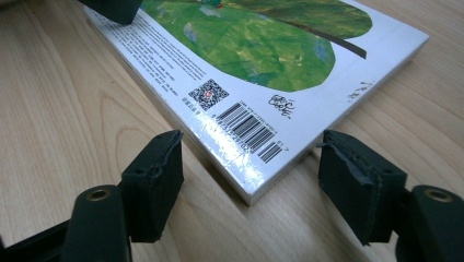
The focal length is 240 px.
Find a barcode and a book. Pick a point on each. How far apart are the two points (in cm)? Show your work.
Barcode: at (241, 123), depth ≈ 9.2 cm
Book: at (258, 68), depth ≈ 10.5 cm
Difference across the image ≈ 2.6 cm
Depth difference = 10.5 − 9.2 = 1.3 cm
Total distance = √(difference across the image² + depth difference²) = √(2.6² + 1.3²) = 2.9 cm
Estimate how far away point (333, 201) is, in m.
0.085
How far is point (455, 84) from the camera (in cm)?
12.7
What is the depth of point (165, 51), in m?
0.135
